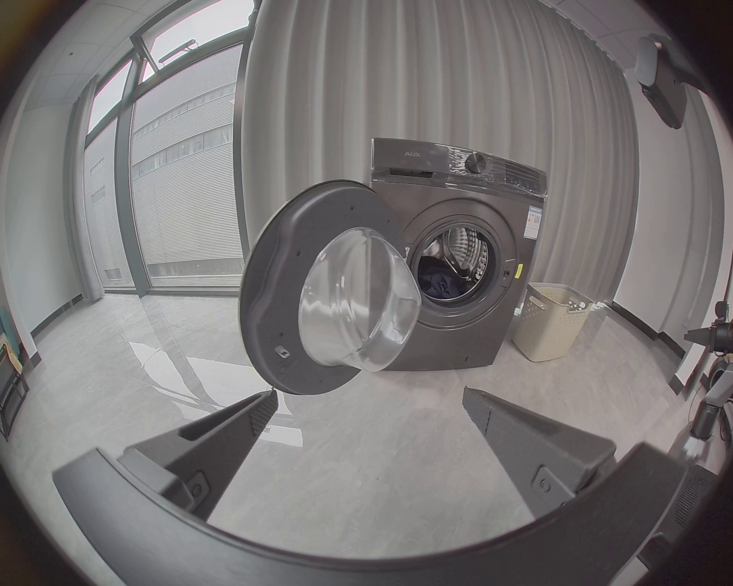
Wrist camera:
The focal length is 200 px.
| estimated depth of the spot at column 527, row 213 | 0.50 metres. |
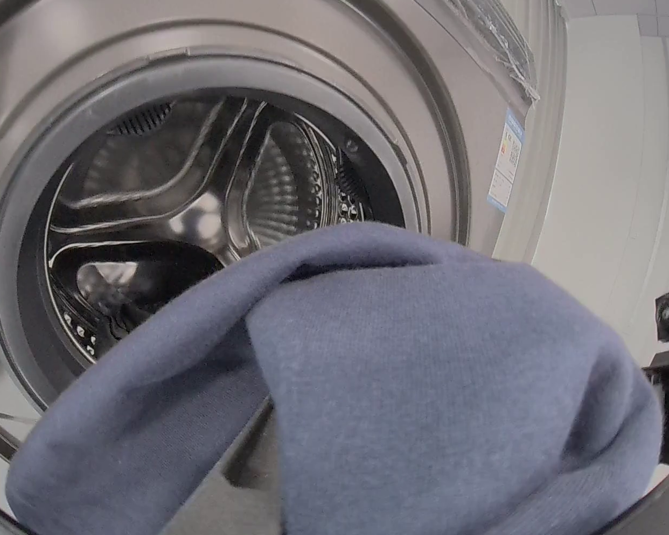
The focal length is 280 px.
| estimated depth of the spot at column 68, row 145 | 0.09 metres. |
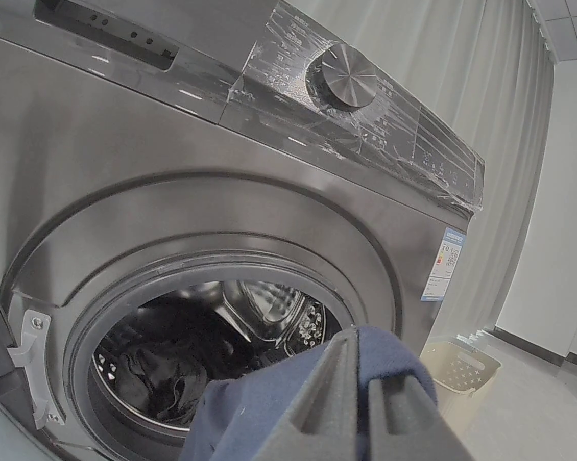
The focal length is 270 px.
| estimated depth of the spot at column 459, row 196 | 0.29 metres. |
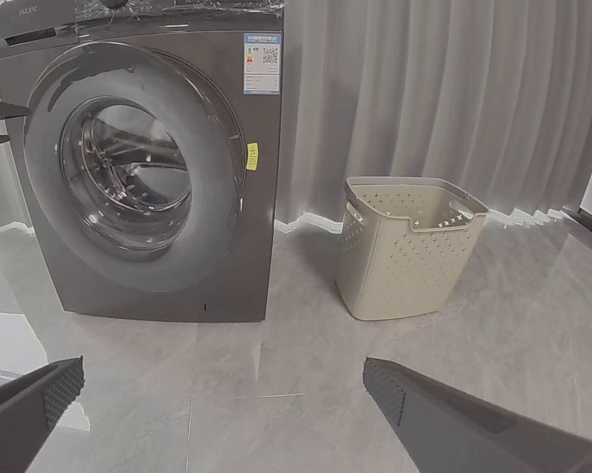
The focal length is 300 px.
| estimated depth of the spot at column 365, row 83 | 1.07 metres. |
